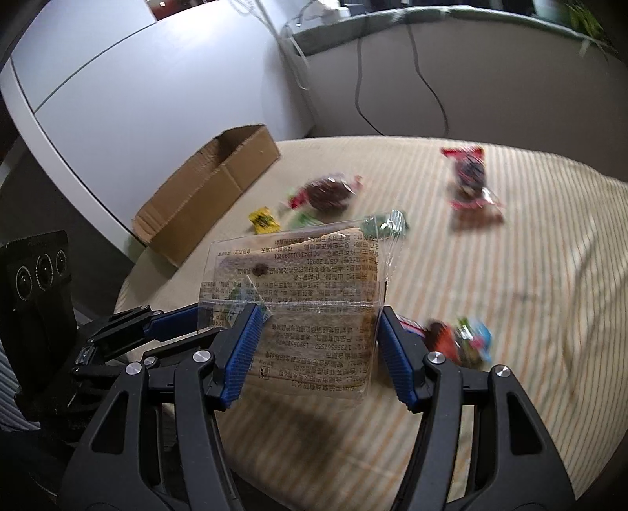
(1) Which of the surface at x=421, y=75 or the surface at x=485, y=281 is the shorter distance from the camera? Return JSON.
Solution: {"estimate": "surface at x=485, y=281"}
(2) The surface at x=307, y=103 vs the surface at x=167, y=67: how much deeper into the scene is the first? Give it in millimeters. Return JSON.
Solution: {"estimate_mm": 340}
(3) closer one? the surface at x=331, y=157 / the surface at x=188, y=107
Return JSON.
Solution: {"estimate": "surface at x=331, y=157"}
